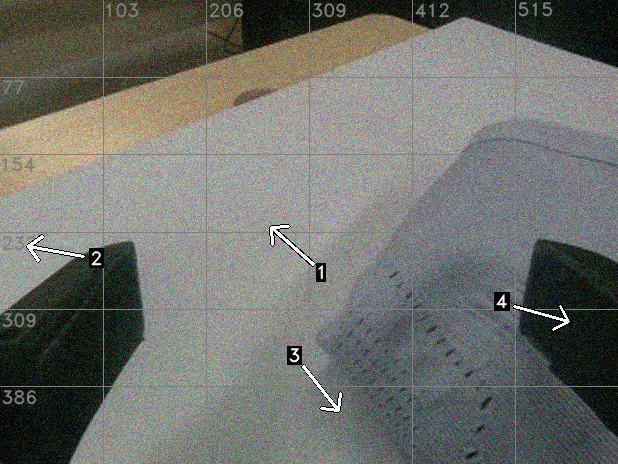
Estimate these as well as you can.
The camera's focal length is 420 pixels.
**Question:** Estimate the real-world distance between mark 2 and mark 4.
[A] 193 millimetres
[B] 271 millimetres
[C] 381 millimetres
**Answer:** A

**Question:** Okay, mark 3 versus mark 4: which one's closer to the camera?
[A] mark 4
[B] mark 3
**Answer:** A

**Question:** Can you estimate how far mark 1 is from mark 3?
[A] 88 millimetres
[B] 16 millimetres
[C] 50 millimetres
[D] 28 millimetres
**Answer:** A

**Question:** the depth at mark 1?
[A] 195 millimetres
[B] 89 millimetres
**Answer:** A

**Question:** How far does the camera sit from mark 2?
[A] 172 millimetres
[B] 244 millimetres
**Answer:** A

